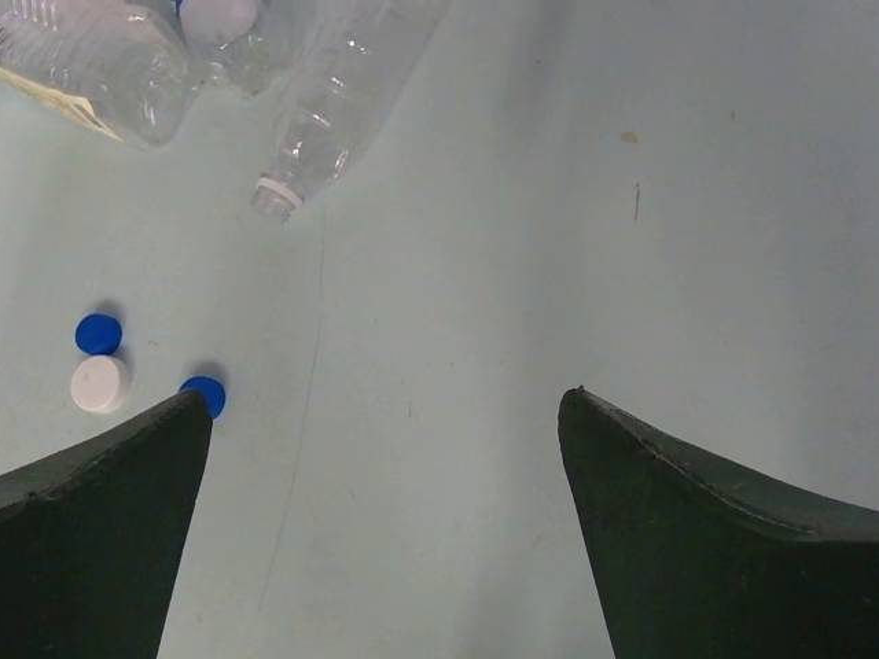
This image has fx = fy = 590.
1. How far forward along the approach axis does the caps located at (98, 382) sit relative to the gripper's fingertips, in m? Roughly is fine. Digits only.
0.15
2. The gripper needs to line up with the caps located at (98, 382); what side-to-side move does that take, in m? Roughly is fine. Digits only. Count left as positive.
0.20
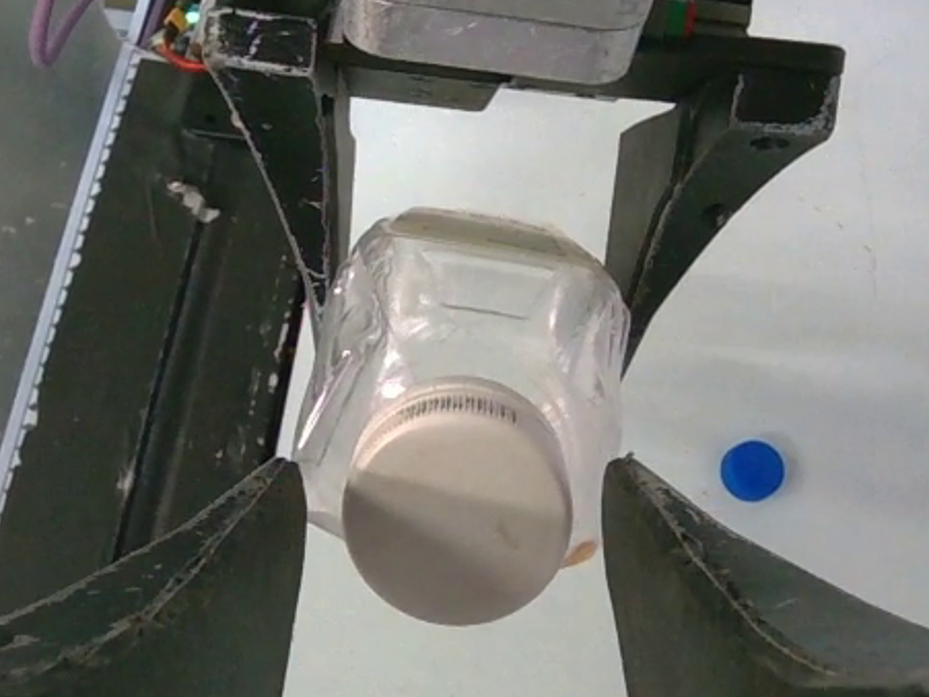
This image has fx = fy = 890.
3. How far forward along the approach axis does the blue cap located at (750, 469) sit relative to the gripper's fingertips, in m? Roughly is fine. Digits only.
0.17
4. The gripper needs to line up with the blue cap located at (750, 469); what side-to-side move does that take, in m? Roughly is fine. Digits only. Count left as positive.
-0.15
